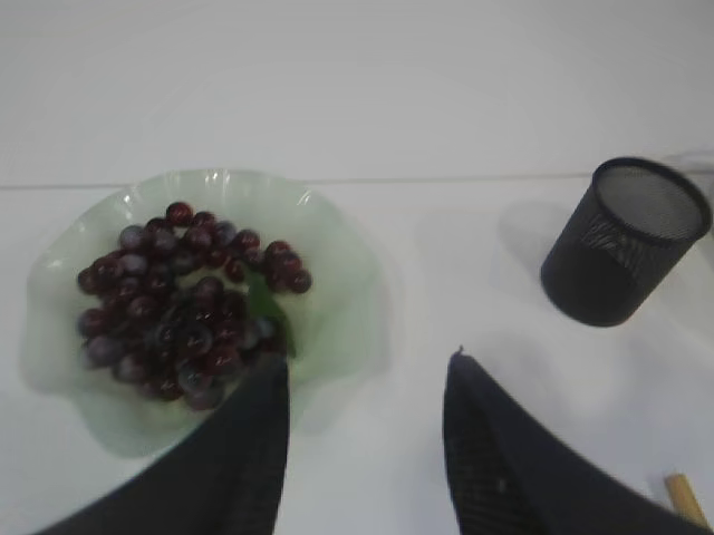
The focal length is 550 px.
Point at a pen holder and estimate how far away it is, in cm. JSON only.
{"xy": [625, 239], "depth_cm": 36.8}
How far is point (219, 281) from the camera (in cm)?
35.1
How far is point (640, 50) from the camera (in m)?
0.730
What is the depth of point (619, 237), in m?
0.371
